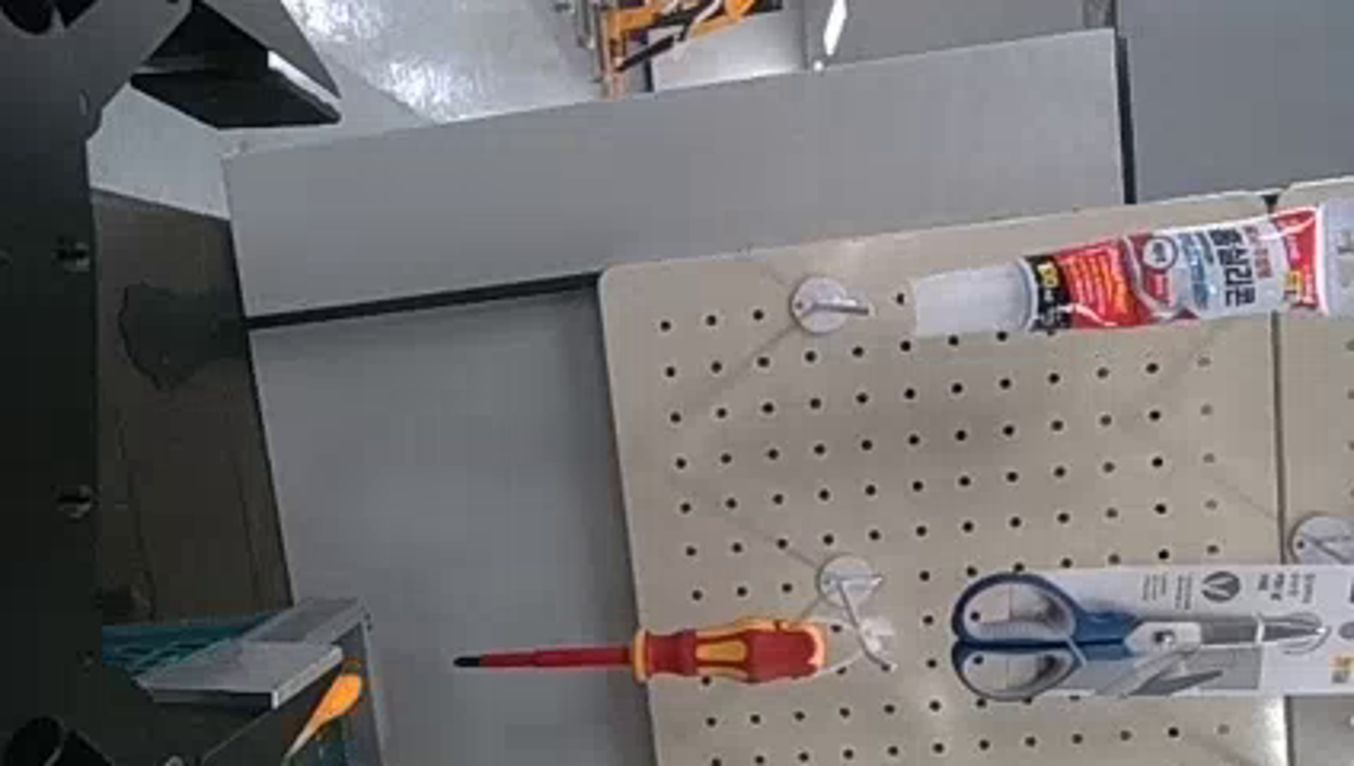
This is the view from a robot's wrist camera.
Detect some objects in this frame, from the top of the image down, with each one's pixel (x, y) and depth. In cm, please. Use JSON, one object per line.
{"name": "red white tube", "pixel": [1301, 256], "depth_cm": 31.0}
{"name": "white pegboard hook", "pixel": [822, 304], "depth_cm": 41.6}
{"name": "beige pegboard", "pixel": [780, 413], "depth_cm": 43.1}
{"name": "white pegboard hook", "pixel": [847, 582], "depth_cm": 43.7}
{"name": "blue handled scissors", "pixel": [1020, 636], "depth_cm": 34.5}
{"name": "red yellow screwdriver", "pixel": [755, 649], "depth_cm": 35.3}

